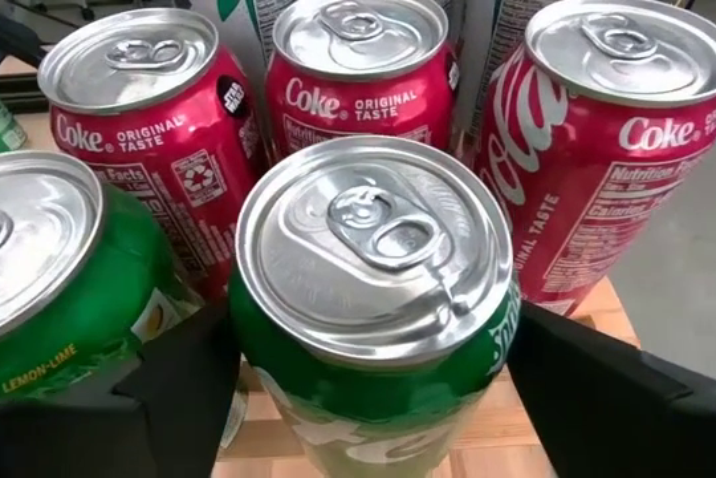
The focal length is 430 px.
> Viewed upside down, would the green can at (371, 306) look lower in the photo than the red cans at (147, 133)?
no
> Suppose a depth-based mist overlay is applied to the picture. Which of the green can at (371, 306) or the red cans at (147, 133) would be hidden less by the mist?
the green can
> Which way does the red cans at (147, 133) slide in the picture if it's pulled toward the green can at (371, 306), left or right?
right
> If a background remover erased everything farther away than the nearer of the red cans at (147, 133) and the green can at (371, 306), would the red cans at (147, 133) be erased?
yes
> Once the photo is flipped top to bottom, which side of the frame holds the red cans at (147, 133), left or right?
left
